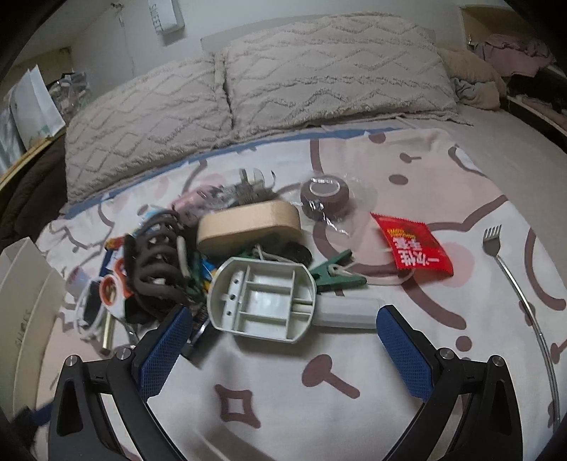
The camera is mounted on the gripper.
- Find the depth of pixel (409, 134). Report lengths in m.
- Roughly 0.251 metres
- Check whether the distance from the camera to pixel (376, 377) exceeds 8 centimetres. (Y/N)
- Y
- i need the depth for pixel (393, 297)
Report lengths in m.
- Roughly 0.136 metres
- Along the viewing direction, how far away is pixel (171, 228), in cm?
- Roughly 15.3 centimetres
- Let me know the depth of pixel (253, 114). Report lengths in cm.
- Roughly 46.3 centimetres
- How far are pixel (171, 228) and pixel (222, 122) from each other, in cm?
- Roughly 43.6 centimetres
